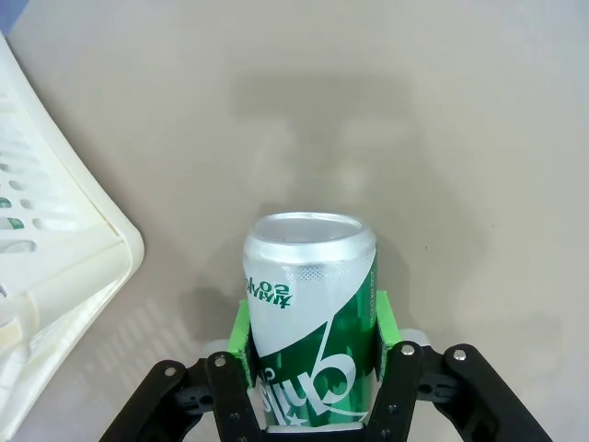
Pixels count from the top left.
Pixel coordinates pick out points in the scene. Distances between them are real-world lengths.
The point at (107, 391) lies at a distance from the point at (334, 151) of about 0.22 m.
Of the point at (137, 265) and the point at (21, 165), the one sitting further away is the point at (137, 265).
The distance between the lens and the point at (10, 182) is 0.10 m.
